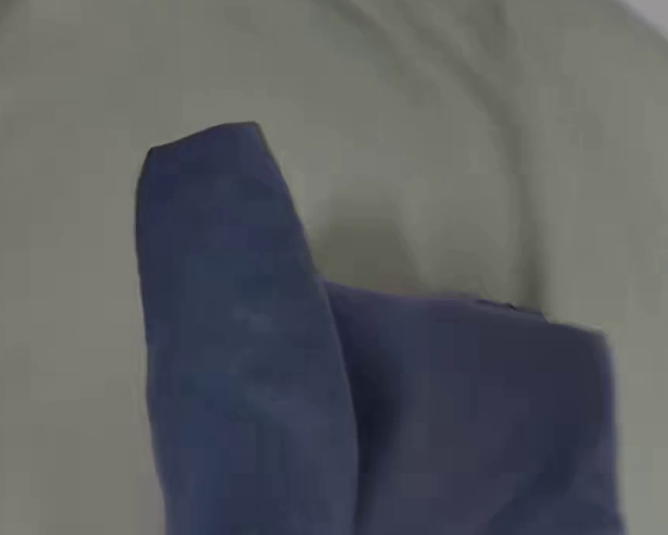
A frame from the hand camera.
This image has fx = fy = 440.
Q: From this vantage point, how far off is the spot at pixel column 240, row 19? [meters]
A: Close to 0.258 meters.
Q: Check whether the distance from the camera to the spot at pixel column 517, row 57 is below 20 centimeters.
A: nope
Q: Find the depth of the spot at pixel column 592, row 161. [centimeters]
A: The spot at pixel column 592, row 161 sits about 29.6 centimeters away.
